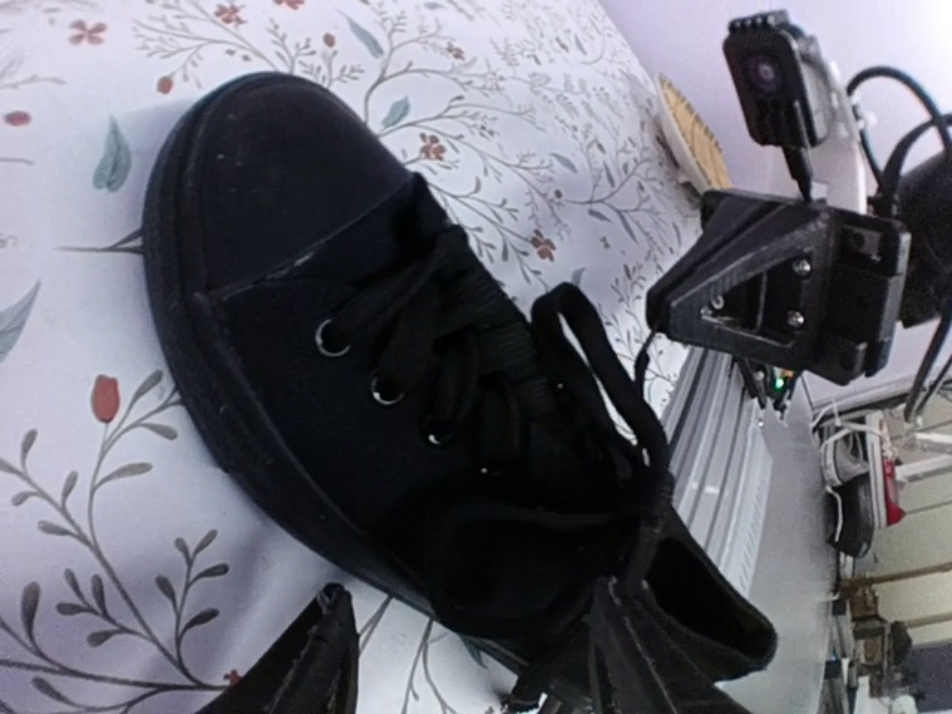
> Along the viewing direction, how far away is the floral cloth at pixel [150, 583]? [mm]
The camera is 92 mm from the floral cloth at pixel [150, 583].
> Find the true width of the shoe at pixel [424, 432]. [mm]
Roughly 81 mm.
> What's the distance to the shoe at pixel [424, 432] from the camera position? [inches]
Roughly 4.6 in from the viewpoint.
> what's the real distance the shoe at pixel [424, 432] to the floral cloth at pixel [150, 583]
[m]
Roughly 0.075 m.
